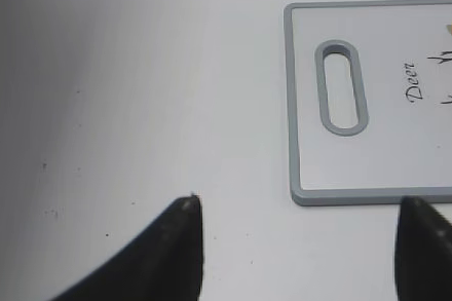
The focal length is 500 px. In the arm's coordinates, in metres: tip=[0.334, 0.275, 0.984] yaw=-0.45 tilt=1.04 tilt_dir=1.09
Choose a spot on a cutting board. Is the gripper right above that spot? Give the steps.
Cutting board: pixel (417, 136)
Going straight down, the gripper lands: below the picture
Error right in the picture ~ 0.114 m
Error up in the picture ~ 0.192 m
Picture right, in the arm's axes = (cos(yaw), sin(yaw)) = (cos(-0.45), sin(-0.45)) = (0.900, -0.435)
Picture up, in the arm's axes = (-sin(yaw), cos(yaw)) = (0.435, 0.900)
Move = error right * picture right + error up * picture up = 0.114 * (0.900, -0.435) + 0.192 * (0.435, 0.900) = (0.186, 0.123) m
Goal = tip + move = (0.334, 0.275) + (0.186, 0.123) = (0.520, 0.398) m
Distance to move = sqrt(0.186**2 + 0.123**2) = 0.223 m
Lined up (within 0.02 m)? 0.223 >= 0.02, so no
